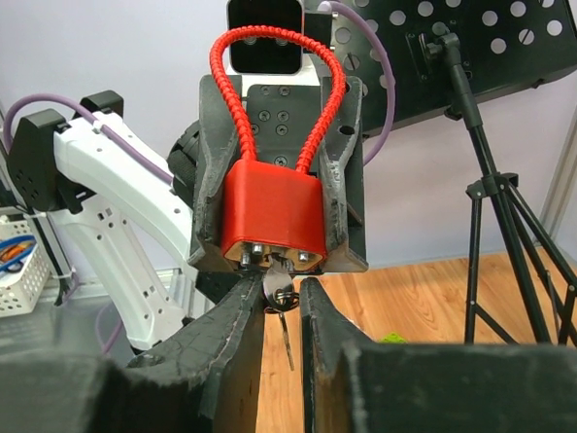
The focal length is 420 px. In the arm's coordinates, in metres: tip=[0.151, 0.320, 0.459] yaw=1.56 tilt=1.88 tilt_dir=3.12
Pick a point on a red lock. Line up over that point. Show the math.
Red lock: at (273, 195)
Where the gripper would land: (282, 281)
Gap right in the image ≈ -0.002 m
Gap up in the image ≈ 0.010 m
Image right, in the arm's axes = (cos(yaw), sin(yaw)) = (cos(1.56), sin(1.56)) = (0.011, 1.000)
Image up, in the arm's axes = (-sin(yaw), cos(yaw)) = (-1.000, 0.011)
Move = gap right · image right + gap up · image up = -0.002 · (0.011, 1.000) + 0.010 · (-1.000, 0.011) = (-0.010, -0.002) m
New position = tip + move = (0.151, 0.320) + (-0.010, -0.002) = (0.141, 0.318) m
Distance to move = √((-0.010)² + (-0.002)²) = 0.010 m
Lined up already (within 0.02 m)? 0.010 < 0.02, so yes
